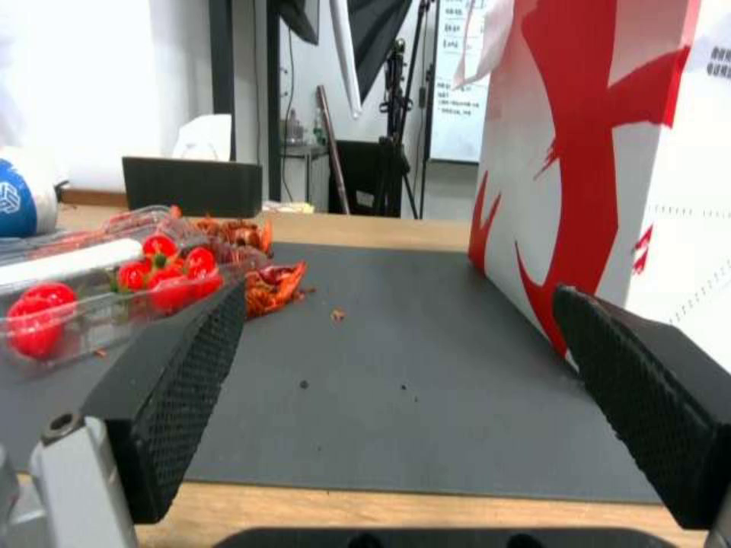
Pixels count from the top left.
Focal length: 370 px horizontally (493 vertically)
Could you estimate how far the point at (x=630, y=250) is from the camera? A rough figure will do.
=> 8 inches
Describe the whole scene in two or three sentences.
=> A dark grey mat lies on a light wooden table, with clear plastic containers, round red items and some crayfish-like red pieces on the left. A large white bag or box with bold red brushstroke markings stands on the right. Behind the table are a black box, stands and a whiteboard or screen with writing on it.
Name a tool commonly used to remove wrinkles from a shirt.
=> A clothes iron
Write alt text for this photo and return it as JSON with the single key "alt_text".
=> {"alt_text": "A gripper's view of a table with a dark grey mat, clear containers and red items on the left, and a large white object with bold red markings on the right."}
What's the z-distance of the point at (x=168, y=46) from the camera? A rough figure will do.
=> 31 inches
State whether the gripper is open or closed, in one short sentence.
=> The gripper is open.
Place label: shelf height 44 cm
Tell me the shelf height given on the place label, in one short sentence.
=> The shelf height on the label is 44 cm.
